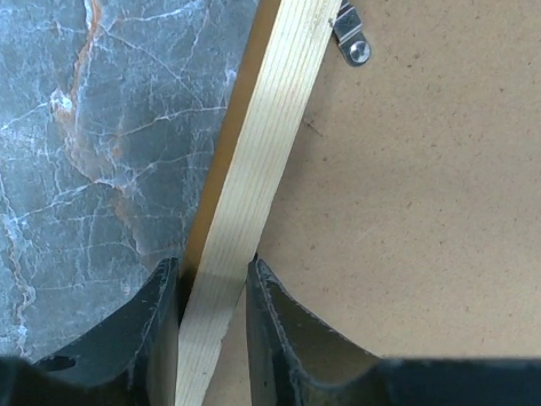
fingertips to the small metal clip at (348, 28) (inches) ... 3.0
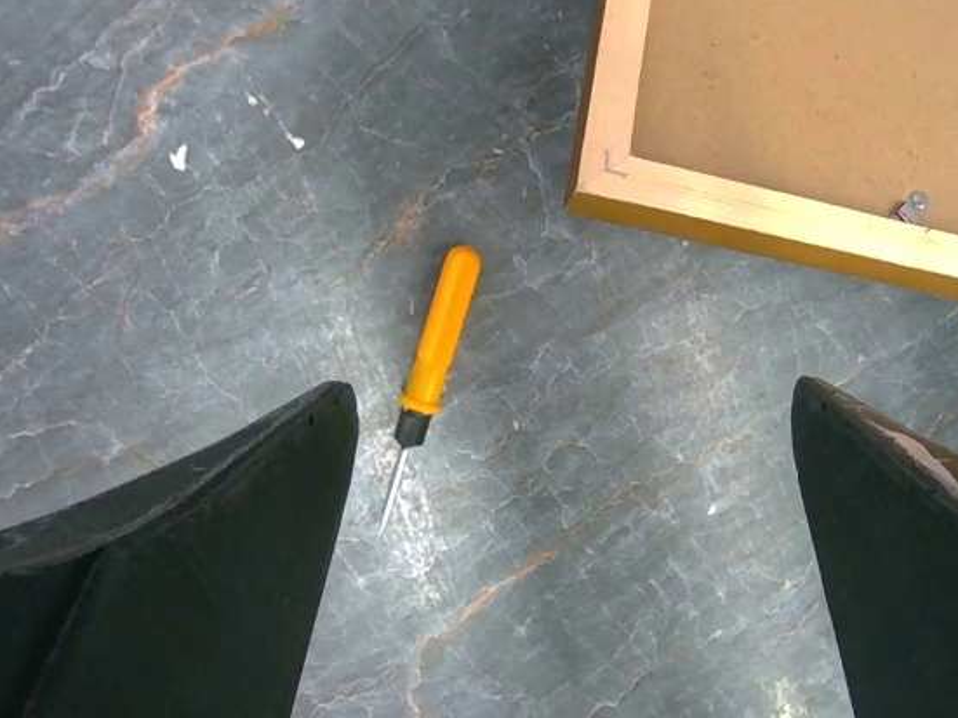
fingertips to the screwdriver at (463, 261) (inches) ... 7.2
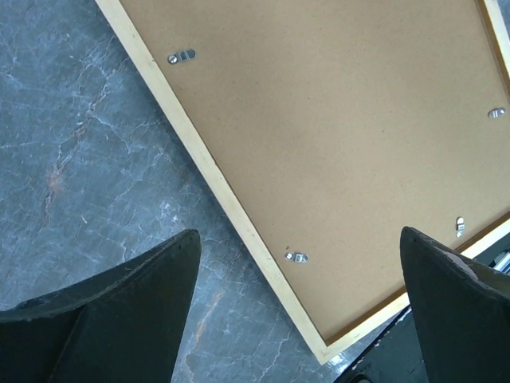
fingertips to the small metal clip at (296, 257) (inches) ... 7.4
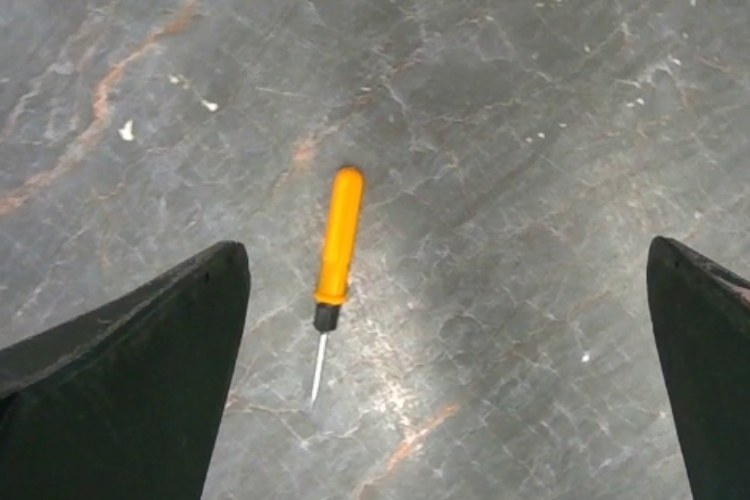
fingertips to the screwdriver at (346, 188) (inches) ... 9.1
